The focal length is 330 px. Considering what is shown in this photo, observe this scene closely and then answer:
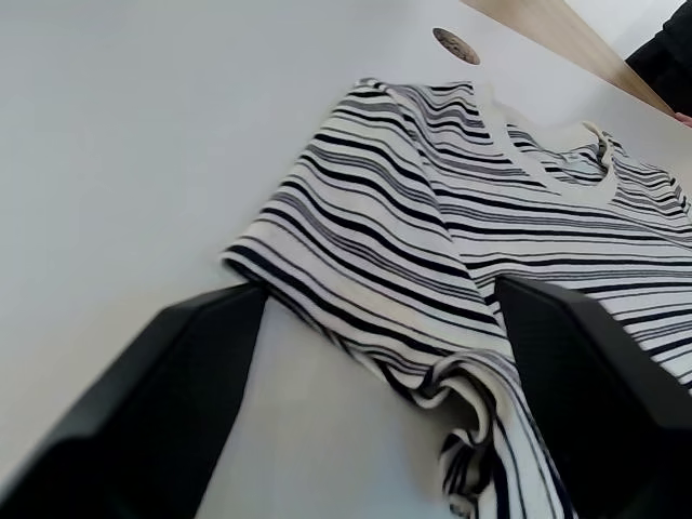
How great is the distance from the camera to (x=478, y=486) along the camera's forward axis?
0.086 m

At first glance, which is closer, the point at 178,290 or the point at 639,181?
the point at 178,290

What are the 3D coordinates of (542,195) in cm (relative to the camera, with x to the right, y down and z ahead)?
(11.2, -5.0, 20.1)

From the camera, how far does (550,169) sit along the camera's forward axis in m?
0.221

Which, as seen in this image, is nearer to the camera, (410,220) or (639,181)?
(410,220)

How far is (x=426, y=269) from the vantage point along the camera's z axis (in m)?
0.127

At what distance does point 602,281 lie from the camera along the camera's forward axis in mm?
167

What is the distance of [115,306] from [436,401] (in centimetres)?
9.7

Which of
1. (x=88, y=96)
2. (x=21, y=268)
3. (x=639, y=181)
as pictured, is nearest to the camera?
(x=21, y=268)

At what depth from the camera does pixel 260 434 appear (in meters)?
0.092

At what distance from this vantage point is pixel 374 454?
10.1 cm

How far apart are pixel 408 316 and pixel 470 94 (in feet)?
0.634

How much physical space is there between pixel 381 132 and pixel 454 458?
144mm

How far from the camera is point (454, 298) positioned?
0.114 metres

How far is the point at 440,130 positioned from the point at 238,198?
0.131 metres

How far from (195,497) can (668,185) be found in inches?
16.21

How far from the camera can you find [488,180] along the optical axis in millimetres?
189

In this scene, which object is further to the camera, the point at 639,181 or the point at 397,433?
the point at 639,181

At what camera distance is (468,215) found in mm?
151

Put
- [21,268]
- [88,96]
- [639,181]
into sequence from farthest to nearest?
[639,181] → [88,96] → [21,268]

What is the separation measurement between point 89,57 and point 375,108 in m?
0.126

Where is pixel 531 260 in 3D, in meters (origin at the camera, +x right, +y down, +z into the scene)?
(0.079, -0.008, 0.151)

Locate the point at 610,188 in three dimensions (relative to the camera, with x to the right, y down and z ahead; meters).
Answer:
(0.185, -0.065, 0.241)
